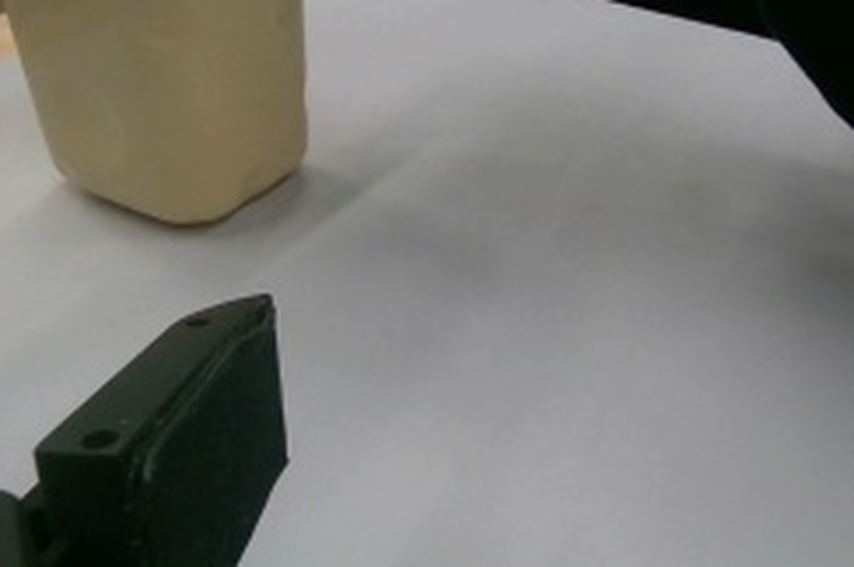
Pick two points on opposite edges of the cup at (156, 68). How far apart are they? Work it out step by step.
Actual size ≈ 9.7 cm
Edges: (26, 68), (302, 68)
Size in the image = 302 - 26 = 276 px
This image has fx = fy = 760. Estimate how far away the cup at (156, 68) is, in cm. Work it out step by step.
Depth = focal length · actual size / size in the image = 760 · 9.7 / 276 = 26.7 cm
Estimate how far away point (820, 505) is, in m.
0.229
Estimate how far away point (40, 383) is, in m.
0.233
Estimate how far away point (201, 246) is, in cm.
29.3
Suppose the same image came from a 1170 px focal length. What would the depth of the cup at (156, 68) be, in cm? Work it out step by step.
Depth = focal length · actual size / size in the image = 1170 · 9.7 / 276 = 41.1 cm
